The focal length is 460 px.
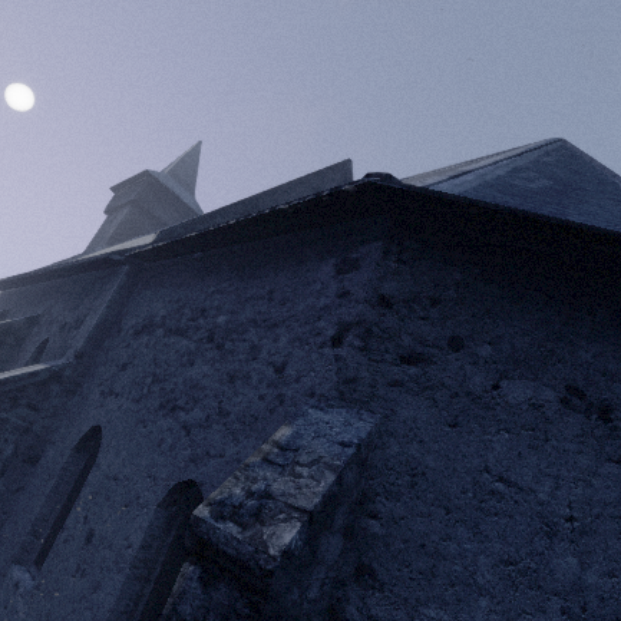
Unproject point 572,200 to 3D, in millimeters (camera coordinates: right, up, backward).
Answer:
(3123, 1350, -5705)

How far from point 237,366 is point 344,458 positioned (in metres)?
2.21

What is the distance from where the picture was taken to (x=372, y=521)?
3857 millimetres

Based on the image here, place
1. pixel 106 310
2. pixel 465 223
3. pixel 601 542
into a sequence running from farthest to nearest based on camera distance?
pixel 106 310 → pixel 465 223 → pixel 601 542

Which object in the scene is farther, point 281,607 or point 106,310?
point 106,310

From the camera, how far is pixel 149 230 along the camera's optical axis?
2251cm

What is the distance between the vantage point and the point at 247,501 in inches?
124

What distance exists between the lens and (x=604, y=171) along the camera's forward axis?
7.07m

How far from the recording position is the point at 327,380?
437 centimetres

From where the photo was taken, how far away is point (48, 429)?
7.82m

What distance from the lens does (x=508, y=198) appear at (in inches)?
213

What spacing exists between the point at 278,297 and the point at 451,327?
2.04m

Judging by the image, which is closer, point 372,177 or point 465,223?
point 372,177

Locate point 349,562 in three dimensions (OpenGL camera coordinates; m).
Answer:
(0.28, -1.93, -3.75)

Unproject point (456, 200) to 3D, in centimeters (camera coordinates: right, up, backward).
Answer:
(130, 101, -418)

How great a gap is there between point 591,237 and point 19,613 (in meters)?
7.66

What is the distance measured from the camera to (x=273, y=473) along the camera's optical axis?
339 centimetres

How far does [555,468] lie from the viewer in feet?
13.1

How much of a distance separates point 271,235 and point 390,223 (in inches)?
77.6

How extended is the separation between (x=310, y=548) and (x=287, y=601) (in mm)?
318

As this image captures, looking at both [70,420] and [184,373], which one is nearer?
[184,373]

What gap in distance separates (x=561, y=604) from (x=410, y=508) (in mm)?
1146

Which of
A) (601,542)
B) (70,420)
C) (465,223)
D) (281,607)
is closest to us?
(281,607)
